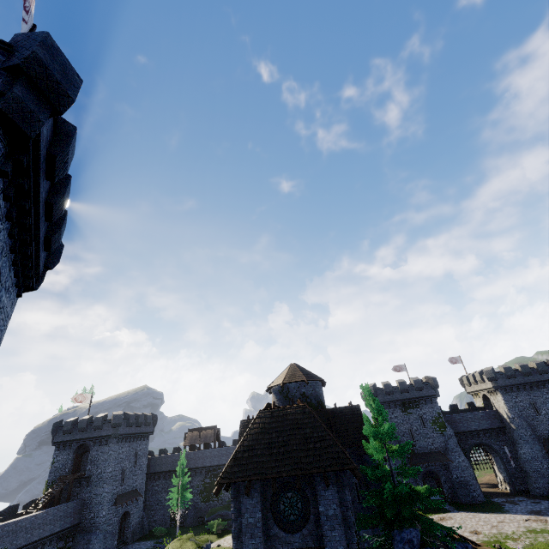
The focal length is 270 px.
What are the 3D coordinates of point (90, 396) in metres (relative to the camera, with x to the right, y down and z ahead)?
(-30.48, 20.25, 45.47)

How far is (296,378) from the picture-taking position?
2780 cm

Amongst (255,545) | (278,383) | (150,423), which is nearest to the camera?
(255,545)

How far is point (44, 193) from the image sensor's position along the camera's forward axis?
406 inches

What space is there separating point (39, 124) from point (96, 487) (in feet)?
164

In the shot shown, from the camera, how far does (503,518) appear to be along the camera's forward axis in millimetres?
31969

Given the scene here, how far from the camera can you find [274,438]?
1544 centimetres

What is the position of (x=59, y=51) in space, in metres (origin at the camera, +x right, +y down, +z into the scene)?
(-6.36, -6.61, 8.12)

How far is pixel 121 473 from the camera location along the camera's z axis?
41719mm

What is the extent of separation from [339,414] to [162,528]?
37.7m

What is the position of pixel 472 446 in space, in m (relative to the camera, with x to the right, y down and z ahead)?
(32.59, 28.35, 45.25)

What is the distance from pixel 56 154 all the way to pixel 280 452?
16550 mm

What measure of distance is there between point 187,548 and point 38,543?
33.4m

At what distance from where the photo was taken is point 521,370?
45781mm

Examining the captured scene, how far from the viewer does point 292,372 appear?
1142 inches

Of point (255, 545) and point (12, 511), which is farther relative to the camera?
point (12, 511)

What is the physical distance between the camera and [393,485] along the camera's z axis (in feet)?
49.2

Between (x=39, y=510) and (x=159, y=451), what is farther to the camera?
(x=159, y=451)

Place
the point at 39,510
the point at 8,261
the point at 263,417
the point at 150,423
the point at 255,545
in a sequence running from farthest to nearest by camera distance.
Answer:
the point at 150,423, the point at 39,510, the point at 263,417, the point at 255,545, the point at 8,261

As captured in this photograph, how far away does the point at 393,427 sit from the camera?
1655 centimetres

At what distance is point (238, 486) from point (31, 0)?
22.0 metres

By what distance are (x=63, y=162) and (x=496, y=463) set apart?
221 ft

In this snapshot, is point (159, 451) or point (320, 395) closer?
point (320, 395)
